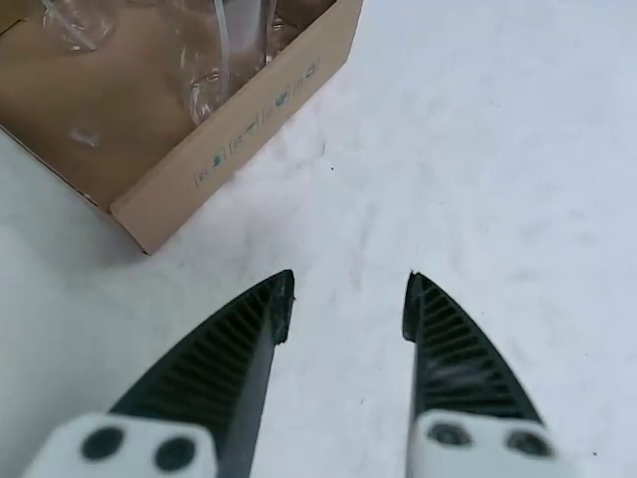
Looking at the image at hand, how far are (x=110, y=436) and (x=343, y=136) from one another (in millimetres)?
199

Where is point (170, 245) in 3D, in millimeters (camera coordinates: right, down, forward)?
(-69, 6, 220)

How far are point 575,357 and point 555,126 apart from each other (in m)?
0.128

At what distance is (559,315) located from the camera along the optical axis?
0.222 meters

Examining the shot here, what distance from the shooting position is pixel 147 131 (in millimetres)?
238

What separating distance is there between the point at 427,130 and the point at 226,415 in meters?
0.206

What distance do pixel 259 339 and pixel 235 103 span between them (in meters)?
0.108

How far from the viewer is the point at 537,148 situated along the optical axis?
0.253 metres

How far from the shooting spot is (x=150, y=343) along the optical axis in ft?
0.673

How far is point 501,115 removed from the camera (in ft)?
0.850

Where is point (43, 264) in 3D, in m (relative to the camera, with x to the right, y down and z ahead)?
(-0.127, 0.015, 0.214)

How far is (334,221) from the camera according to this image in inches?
9.07

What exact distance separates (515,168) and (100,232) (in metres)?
0.219

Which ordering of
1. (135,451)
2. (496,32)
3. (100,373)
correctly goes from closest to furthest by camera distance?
(135,451)
(100,373)
(496,32)

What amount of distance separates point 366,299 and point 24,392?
157 mm

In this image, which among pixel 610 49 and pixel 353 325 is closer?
pixel 353 325

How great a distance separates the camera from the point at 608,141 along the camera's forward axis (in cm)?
25.8

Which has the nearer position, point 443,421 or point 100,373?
point 443,421

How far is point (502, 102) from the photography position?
262 millimetres

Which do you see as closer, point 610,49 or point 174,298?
point 174,298

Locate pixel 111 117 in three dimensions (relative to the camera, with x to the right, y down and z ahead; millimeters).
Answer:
(-106, -61, 240)

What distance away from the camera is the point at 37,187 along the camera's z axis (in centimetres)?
22.6

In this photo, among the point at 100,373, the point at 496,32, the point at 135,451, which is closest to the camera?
the point at 135,451
